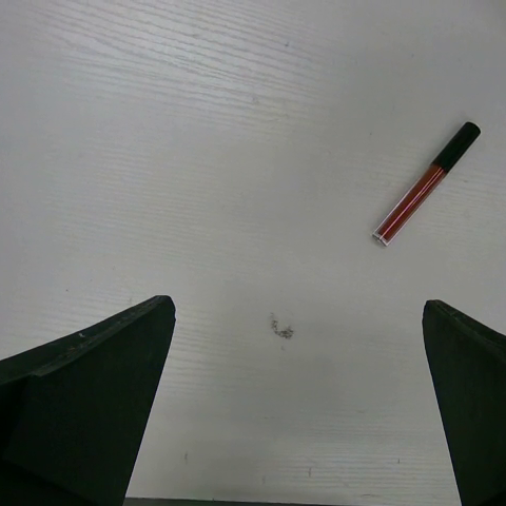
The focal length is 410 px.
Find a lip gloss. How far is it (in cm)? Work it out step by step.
Location: (447, 158)
Opposite edges: (378, 241), (475, 125)
Size in the image = sqrt((475 - 378)^2 + (241 - 125)^2) = 151 px
Physical size ≈ 10.4 cm
Depth = focal length * physical size / size in the image = 410 * 10.4 / 151 = 28.2 cm
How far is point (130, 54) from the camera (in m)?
0.250
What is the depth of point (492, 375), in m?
0.092
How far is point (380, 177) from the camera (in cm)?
28.8
